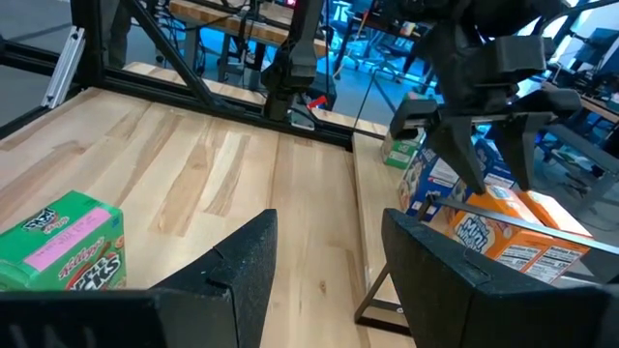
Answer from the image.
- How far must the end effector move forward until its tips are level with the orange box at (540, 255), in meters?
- roughly 0.166 meters
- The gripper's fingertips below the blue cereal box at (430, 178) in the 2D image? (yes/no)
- yes
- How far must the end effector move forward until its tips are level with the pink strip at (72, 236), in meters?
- roughly 0.076 meters
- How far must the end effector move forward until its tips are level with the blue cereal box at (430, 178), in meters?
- roughly 0.297 meters
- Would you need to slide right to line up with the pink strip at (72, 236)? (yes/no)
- no
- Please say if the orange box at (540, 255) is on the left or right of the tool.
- right
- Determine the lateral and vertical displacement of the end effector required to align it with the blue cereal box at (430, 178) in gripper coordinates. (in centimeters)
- 15.4 centimeters to the right; 10.1 centimeters down
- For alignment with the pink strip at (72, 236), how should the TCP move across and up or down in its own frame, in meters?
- 0.160 meters to the left; 0.052 meters down
